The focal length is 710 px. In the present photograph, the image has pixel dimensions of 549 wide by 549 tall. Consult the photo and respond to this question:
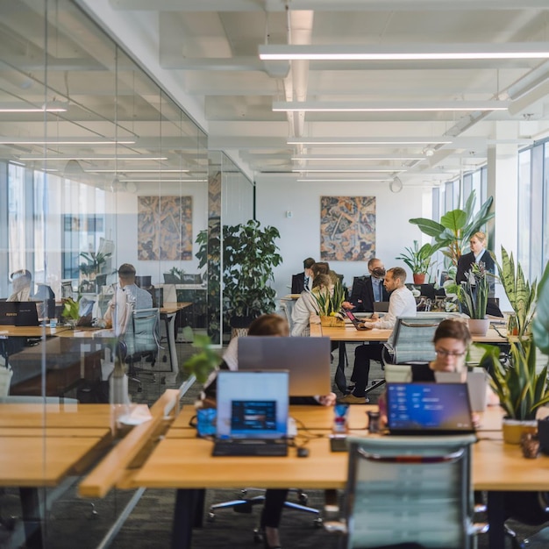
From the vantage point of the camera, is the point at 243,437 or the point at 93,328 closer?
the point at 243,437

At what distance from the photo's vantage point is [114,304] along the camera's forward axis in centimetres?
441

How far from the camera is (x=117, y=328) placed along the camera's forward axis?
4.51 m

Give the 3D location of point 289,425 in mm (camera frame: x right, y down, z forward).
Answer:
(71, 704, 3295)

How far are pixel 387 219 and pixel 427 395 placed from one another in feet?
51.6

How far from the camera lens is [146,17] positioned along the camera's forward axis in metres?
5.57

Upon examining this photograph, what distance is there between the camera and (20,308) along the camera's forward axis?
4.06m

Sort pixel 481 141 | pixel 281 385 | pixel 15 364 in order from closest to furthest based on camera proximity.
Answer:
pixel 281 385, pixel 15 364, pixel 481 141

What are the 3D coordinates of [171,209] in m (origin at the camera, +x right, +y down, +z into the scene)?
(-0.97, -0.61, 6.65)

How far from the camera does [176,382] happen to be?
22.4 feet

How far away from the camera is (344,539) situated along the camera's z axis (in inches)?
99.4

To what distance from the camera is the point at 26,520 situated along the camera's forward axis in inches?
119

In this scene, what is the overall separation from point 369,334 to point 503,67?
3229 mm

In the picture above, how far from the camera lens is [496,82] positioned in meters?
9.23

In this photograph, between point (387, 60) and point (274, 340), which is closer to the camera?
point (274, 340)

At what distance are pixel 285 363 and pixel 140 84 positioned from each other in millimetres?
2905

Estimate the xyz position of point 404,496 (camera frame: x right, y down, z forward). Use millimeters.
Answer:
(455, 777, 2475)

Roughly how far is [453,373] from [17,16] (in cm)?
261

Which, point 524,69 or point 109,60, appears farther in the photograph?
point 524,69

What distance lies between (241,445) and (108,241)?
1.88 m

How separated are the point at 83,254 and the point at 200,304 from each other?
15.9ft

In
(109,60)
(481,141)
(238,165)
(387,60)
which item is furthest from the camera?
(238,165)

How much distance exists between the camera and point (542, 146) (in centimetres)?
1164
